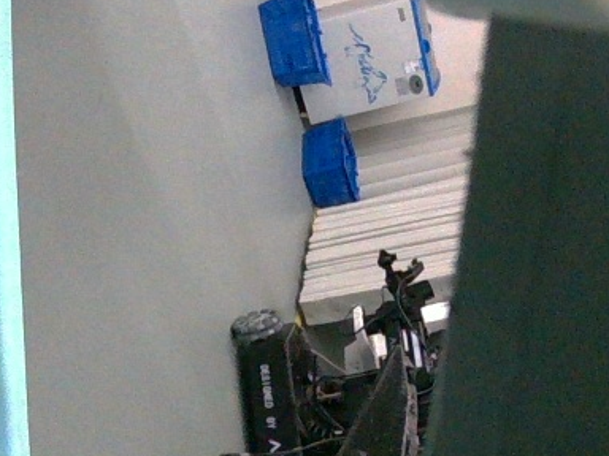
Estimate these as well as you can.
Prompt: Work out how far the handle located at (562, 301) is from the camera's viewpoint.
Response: It's 0.070 meters away.

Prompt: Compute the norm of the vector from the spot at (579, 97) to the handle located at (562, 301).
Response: Straight line: 0.023 meters.

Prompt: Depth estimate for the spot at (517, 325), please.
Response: 0.072 meters from the camera.

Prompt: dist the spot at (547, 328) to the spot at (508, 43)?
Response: 0.033 meters or so.

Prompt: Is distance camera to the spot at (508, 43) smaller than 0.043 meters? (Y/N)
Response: N

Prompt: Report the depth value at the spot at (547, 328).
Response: It's about 0.071 meters away.

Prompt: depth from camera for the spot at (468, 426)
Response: About 0.076 meters from the camera.

